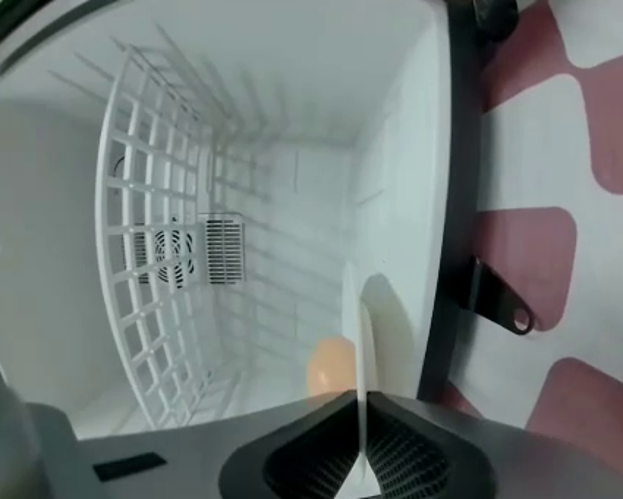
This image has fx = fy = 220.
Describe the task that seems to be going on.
The gripper seems to be picking up or placing a rounded orange item inside a white container.

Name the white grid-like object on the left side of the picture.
a wire rack or basket

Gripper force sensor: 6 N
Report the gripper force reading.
6 N

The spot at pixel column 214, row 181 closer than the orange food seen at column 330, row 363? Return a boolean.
false

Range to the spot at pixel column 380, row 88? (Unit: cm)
18.0 cm

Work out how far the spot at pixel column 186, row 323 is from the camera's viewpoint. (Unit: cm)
25.2 cm

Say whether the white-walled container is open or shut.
open

